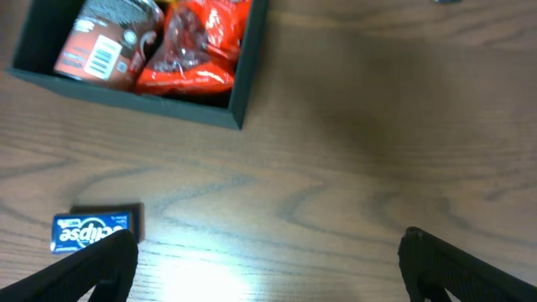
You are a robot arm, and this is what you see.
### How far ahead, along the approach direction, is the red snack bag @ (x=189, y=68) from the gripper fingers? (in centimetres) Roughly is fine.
19 centimetres

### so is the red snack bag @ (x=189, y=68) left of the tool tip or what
yes

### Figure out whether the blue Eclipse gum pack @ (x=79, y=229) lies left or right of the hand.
left

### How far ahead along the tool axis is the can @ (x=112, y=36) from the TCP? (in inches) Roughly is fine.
7 inches

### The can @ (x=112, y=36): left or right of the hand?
left

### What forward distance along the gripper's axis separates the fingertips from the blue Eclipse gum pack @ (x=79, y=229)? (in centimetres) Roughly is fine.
14 centimetres

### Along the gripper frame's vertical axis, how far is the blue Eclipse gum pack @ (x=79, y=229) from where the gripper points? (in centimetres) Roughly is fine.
down by 11 centimetres

